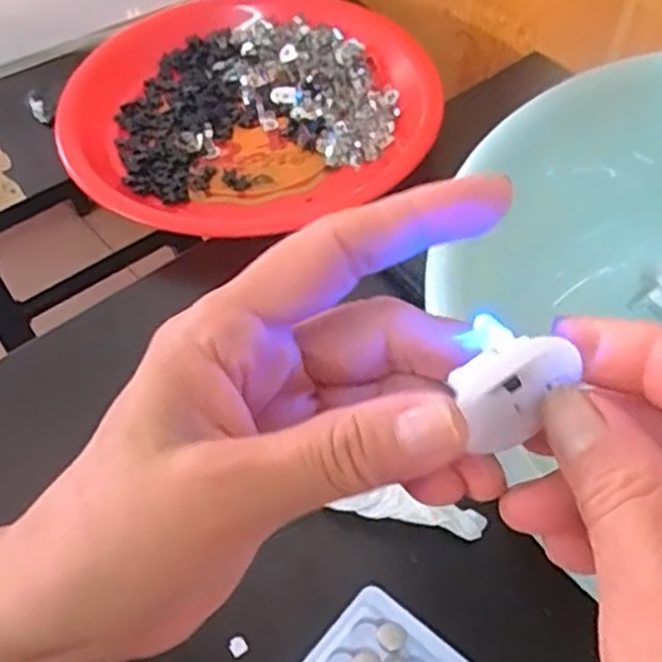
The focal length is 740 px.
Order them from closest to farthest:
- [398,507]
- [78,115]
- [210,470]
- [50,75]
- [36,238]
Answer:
[210,470] → [398,507] → [78,115] → [50,75] → [36,238]

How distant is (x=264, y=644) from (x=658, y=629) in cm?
20.2

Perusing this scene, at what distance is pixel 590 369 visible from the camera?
170 millimetres

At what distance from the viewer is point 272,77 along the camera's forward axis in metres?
0.498

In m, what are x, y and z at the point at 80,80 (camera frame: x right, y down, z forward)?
(-0.161, -0.159, 0.474)

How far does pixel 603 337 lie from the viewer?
0.167 m

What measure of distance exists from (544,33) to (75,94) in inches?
12.30

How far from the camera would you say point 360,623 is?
296mm

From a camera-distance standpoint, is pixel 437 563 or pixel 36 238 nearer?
pixel 437 563

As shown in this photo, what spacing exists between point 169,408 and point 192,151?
324mm

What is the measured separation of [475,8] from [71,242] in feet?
1.149

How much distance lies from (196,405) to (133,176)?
1.016ft

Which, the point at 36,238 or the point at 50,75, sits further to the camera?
the point at 36,238

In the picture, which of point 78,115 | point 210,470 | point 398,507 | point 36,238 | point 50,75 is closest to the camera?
point 210,470

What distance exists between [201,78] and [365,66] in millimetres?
108

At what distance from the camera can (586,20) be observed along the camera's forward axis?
19.38 inches

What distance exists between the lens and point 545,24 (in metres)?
0.519

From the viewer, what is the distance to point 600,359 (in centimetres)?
16.7

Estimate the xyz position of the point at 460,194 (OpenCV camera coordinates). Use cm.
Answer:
(3.1, -3.2, 18.4)

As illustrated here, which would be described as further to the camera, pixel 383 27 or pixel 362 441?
pixel 383 27

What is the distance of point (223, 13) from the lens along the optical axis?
1.701ft

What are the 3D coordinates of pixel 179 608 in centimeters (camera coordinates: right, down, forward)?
(-3.7, 6.7, 17.4)

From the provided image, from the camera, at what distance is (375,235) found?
18.6 centimetres
